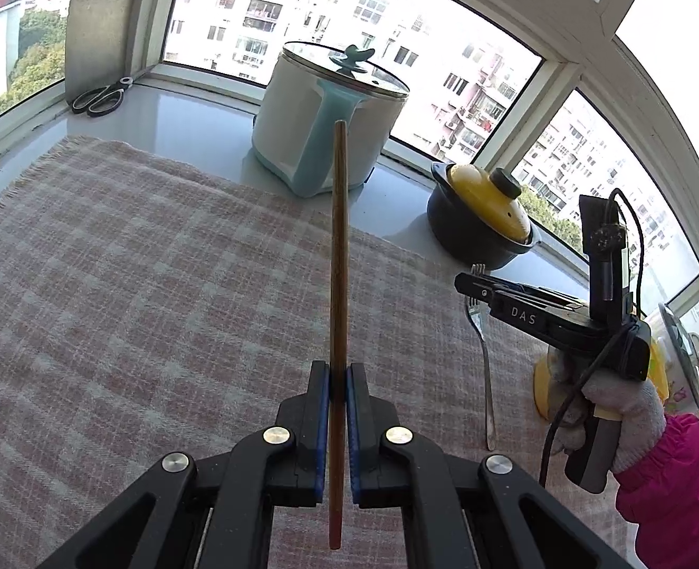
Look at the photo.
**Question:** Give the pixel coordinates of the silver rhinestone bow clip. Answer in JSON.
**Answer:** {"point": null}

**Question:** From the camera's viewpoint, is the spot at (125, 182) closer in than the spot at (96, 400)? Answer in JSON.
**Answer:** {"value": false}

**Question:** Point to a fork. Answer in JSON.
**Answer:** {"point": [486, 368]}

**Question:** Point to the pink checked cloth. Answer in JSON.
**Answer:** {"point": [123, 299]}

